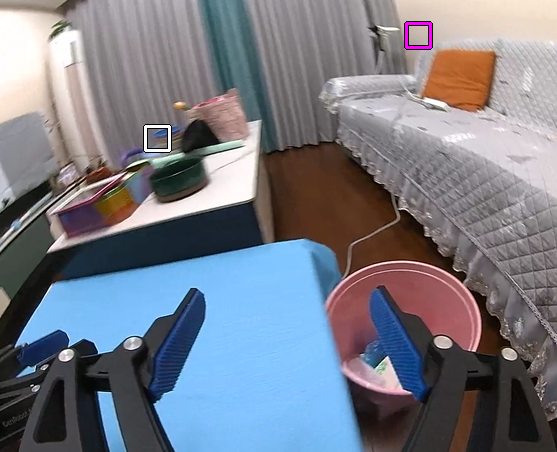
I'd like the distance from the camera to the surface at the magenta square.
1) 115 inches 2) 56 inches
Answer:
2
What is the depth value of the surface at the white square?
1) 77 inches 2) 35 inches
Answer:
2
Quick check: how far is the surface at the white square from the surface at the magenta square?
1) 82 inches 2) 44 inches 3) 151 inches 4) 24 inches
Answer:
1
